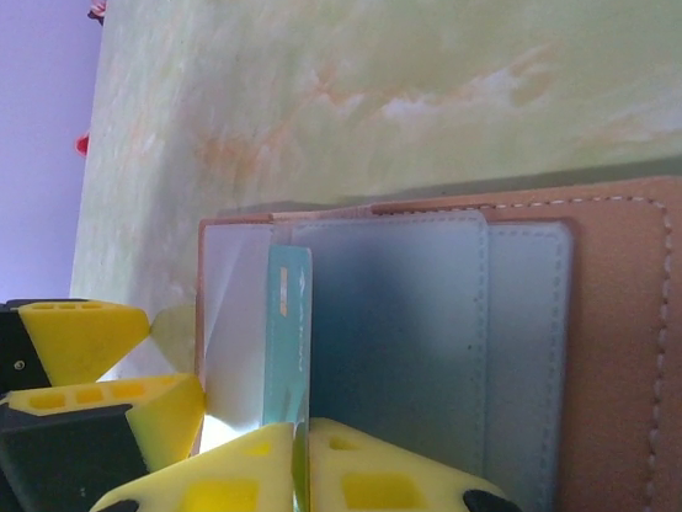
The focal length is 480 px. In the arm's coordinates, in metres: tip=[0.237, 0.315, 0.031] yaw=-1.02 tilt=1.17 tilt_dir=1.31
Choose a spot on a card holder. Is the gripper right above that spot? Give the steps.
Card holder: at (619, 353)
Going straight down, the gripper lands at: (380, 437)
Offset right in the picture ≈ 0.051 m
Offset up in the picture ≈ 0.014 m
Picture right, in the arm's axes = (cos(yaw), sin(yaw)) = (cos(-1.02), sin(-1.02)) = (0.523, -0.852)
Picture up, in the arm's axes = (-sin(yaw), cos(yaw)) = (0.852, 0.523)
Move = offset right * picture right + offset up * picture up = 0.051 * (0.523, -0.852) + 0.014 * (0.852, 0.523) = (0.039, -0.036) m
Goal = tip + move = (0.237, 0.315) + (0.039, -0.036) = (0.276, 0.279) m
Distance to move = sqrt(0.039^2 + (-0.036)^2) = 0.053 m
Lined up (within 0.02 m)? 0.053 >= 0.02, so no
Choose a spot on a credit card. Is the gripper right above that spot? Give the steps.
Credit card: at (288, 328)
Going straight down, the gripper lands at: (380, 437)
Offset right in the picture ≈ -0.013 m
Offset up in the picture ≈ 0.024 m
Picture right, in the arm's axes = (cos(yaw), sin(yaw)) = (cos(-1.02), sin(-1.02)) = (0.523, -0.852)
Picture up, in the arm's axes = (-sin(yaw), cos(yaw)) = (0.852, 0.523)
Move = offset right * picture right + offset up * picture up = -0.013 * (0.523, -0.852) + 0.024 * (0.852, 0.523) = (0.014, 0.024) m
Goal = tip + move = (0.237, 0.315) + (0.014, 0.024) = (0.251, 0.339) m
Distance to move = sqrt(0.014^2 + 0.024^2) = 0.028 m
Lined up (within 0.02 m)? 0.028 >= 0.02, so no
